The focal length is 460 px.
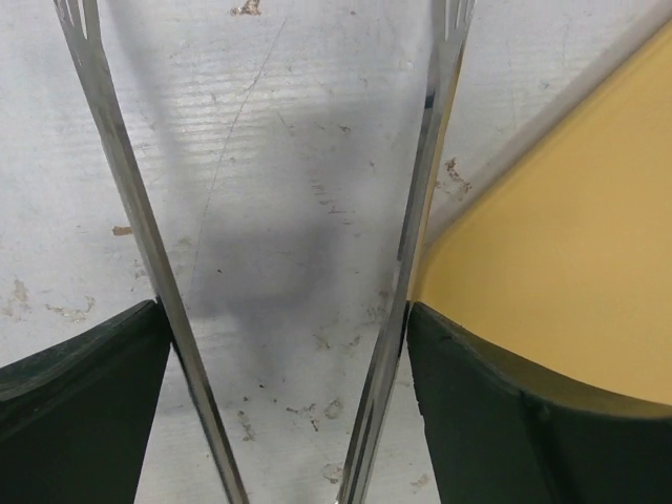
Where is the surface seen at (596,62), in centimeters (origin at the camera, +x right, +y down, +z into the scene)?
(9.5, -6.9, 17.4)

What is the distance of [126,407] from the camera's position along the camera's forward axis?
0.109m

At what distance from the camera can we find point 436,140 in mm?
174

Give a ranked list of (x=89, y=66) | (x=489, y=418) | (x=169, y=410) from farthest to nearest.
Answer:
(x=169, y=410), (x=89, y=66), (x=489, y=418)

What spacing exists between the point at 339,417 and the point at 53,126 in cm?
16.2

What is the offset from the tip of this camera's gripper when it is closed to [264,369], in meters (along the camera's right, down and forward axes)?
(-0.013, 0.030, 0.039)

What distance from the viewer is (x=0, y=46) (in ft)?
0.491

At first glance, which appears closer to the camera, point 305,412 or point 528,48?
point 528,48

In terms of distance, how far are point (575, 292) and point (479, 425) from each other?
12.5cm

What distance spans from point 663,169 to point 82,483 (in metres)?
0.215

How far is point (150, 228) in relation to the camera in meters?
0.169

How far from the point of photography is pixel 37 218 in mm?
164

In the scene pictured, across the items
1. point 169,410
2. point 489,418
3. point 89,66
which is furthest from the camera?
point 169,410

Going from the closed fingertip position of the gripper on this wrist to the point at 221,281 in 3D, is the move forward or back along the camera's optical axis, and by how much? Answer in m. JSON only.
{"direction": "forward", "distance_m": 0.029}

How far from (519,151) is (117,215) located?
15.5cm

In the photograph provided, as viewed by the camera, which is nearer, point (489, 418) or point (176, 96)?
point (489, 418)

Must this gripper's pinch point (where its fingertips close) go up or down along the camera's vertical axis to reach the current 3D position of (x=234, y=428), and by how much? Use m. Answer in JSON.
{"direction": "down", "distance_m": 0.058}

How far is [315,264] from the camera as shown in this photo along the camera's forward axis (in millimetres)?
179

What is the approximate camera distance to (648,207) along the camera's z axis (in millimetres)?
186

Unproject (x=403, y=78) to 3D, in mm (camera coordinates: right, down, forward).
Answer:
(24, -63, 168)

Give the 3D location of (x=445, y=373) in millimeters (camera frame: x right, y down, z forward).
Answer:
(25, 28, 108)

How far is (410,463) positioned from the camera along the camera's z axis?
0.672ft

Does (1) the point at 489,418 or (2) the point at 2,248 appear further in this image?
(2) the point at 2,248

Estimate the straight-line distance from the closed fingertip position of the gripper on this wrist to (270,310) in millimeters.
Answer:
35

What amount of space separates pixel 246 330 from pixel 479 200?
0.344 ft

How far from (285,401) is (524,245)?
11.6 centimetres

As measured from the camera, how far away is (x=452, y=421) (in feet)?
0.340
